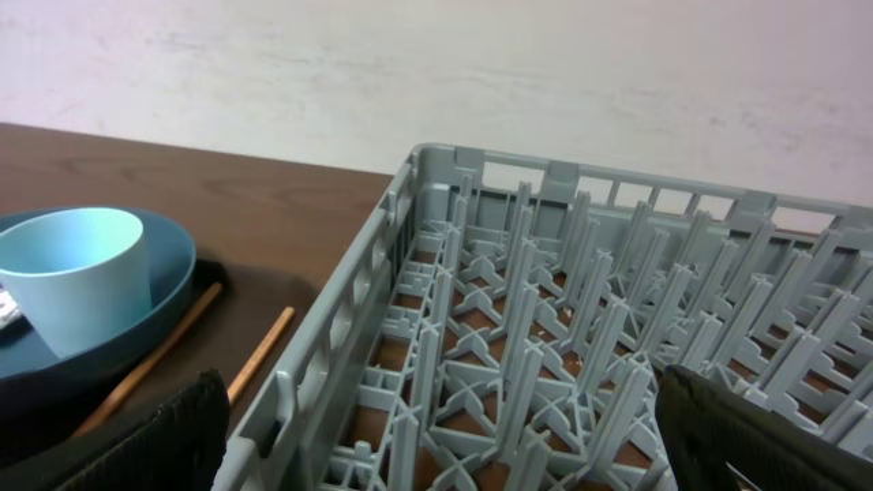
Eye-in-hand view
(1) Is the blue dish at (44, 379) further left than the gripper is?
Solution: yes
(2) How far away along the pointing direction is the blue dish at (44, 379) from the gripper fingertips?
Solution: 10.9 centimeters
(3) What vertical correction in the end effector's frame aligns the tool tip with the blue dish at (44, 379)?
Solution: down by 9.2 centimeters
